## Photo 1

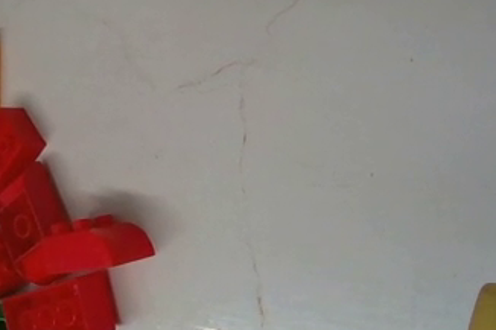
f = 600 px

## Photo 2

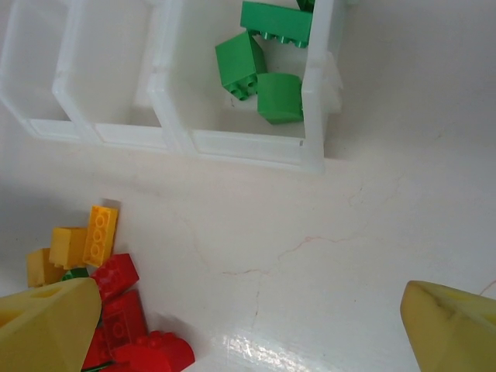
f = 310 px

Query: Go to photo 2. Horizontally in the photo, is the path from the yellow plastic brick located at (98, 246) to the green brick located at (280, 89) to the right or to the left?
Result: Right.
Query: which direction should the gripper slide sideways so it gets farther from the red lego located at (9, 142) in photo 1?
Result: Right.
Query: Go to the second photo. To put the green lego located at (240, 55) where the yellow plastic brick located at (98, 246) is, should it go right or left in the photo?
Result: Left.
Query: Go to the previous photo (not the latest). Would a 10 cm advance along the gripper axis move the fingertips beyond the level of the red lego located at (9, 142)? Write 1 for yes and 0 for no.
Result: 0
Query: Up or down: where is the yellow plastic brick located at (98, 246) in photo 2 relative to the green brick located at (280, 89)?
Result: Down.
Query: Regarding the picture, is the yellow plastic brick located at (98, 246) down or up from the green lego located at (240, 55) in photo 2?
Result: Down.
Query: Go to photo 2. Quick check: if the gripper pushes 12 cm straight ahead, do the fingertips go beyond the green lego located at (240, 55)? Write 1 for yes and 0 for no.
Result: 0
